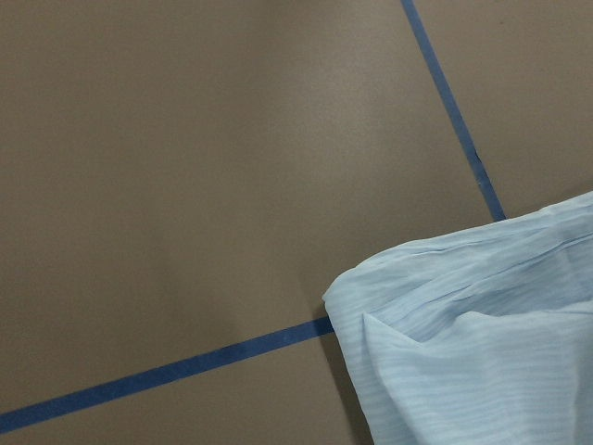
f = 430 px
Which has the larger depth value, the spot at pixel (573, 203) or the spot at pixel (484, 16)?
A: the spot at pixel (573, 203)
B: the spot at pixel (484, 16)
B: the spot at pixel (484, 16)
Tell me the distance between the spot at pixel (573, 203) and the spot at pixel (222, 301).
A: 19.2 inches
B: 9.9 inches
B: 9.9 inches
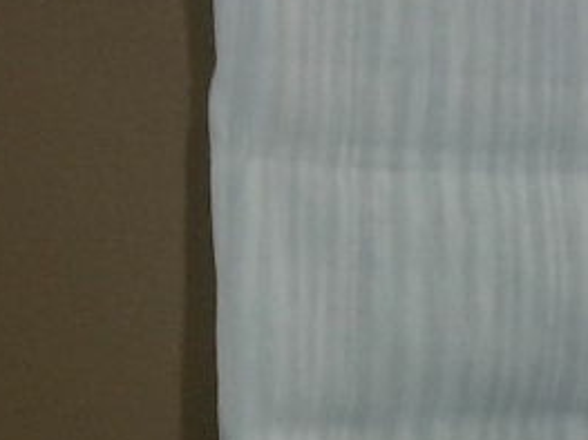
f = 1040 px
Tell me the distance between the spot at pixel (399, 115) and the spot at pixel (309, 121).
0.6 inches
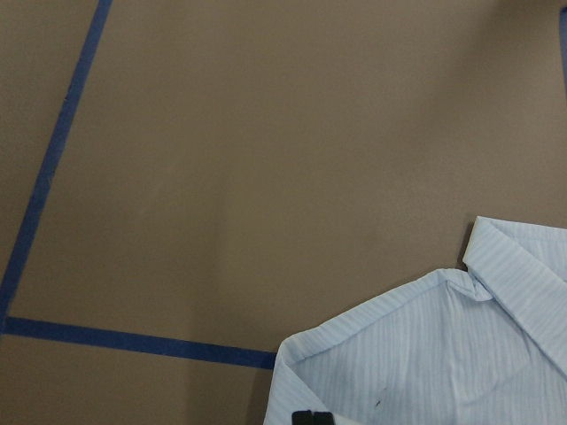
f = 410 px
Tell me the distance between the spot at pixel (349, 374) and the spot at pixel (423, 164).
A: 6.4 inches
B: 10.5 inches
A: 6.4 inches
